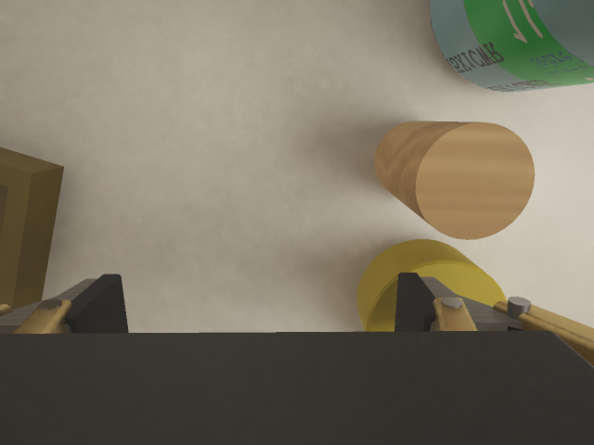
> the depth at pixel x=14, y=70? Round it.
12 cm.
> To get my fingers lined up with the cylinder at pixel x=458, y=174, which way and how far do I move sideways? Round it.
4 cm to the right.
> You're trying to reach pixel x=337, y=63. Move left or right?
Right.
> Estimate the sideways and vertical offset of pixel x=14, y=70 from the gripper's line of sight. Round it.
8 cm to the left / 7 cm up.
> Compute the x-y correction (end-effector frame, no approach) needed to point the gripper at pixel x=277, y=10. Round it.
0 cm to the right / 8 cm up.
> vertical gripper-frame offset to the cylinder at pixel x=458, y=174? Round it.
4 cm up.
